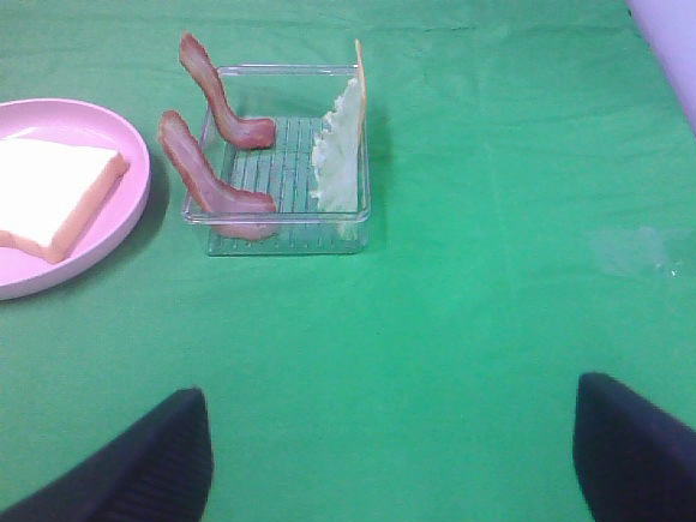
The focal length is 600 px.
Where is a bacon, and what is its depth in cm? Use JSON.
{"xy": [244, 132], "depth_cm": 53.4}
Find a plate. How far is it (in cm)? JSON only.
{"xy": [46, 119], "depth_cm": 52.6}
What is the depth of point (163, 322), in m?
0.417
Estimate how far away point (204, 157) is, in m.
0.452
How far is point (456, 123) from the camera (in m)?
0.572
